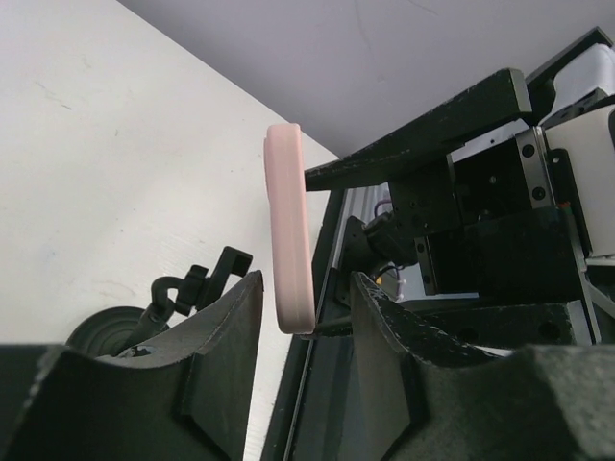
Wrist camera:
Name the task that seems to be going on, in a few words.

Handing over an object between two grippers

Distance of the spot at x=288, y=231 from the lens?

0.130 m.

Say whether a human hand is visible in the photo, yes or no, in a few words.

No, none is visible.

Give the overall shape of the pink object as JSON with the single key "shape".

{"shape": "long rectangular bar"}

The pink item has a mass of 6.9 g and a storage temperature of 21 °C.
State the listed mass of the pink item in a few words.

6.9 g

